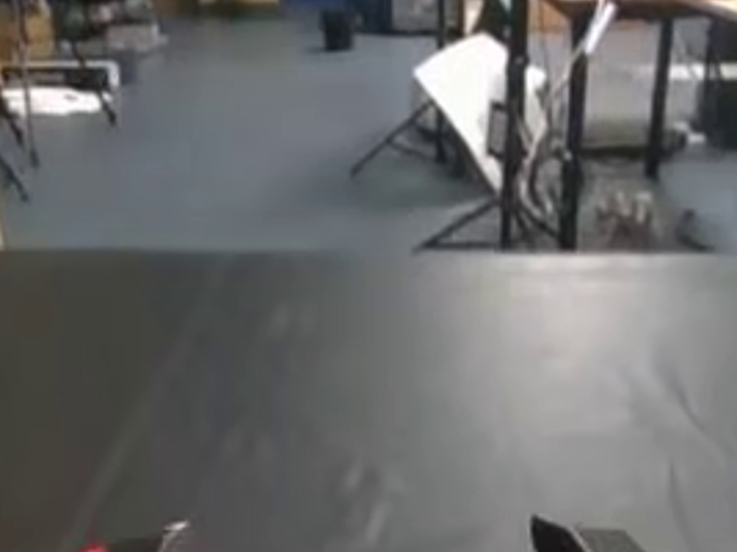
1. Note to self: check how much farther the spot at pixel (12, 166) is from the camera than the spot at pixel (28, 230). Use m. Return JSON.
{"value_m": 0.57}
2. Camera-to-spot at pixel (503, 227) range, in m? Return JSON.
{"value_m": 2.39}
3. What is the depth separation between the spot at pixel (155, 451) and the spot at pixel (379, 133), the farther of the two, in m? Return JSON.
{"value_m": 3.59}
